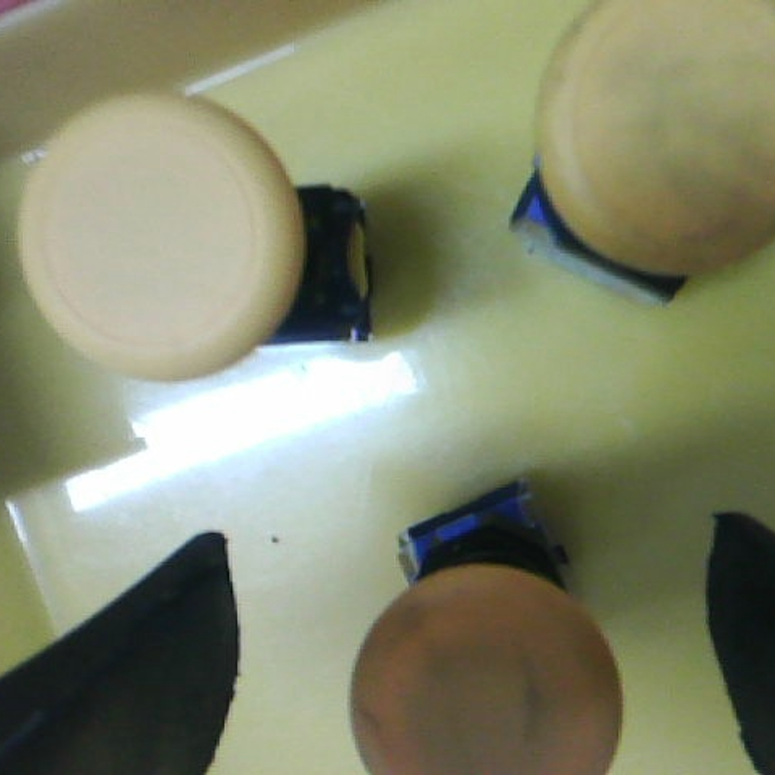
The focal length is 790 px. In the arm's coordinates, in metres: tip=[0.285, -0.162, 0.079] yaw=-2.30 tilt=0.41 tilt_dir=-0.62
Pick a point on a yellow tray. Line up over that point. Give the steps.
Yellow tray: at (439, 323)
Going straight down, the gripper lands at: (485, 587)
Error right in the image ≈ -0.012 m
Error up in the image ≈ 0.046 m
Image right, in the arm's axes = (cos(yaw), sin(yaw)) = (cos(-2.30), sin(-2.30)) = (-0.666, -0.746)
Image up, in the arm's axes = (-sin(yaw), cos(yaw)) = (0.746, -0.666)
Move = error right * image right + error up * image up = -0.012 * (-0.666, -0.746) + 0.046 * (0.746, -0.666) = (0.042, -0.022) m
Goal = tip + move = (0.285, -0.162) + (0.042, -0.022) = (0.327, -0.184) m
Distance to move = sqrt(0.042^2 + (-0.022)^2) = 0.047 m
Lined up to begin with (within 0.02 m)? 0.047 >= 0.02, so no
